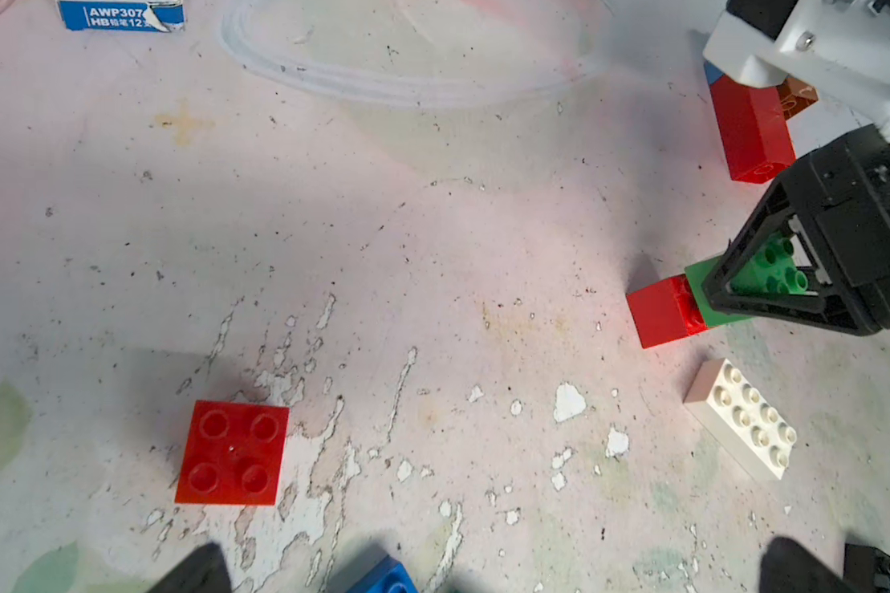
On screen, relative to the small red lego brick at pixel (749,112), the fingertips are lower.
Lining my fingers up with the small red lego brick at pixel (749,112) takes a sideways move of 183 millimeters to the right.
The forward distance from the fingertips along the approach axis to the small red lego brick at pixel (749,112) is 322 millimeters.
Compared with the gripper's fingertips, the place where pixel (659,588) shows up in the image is lower.
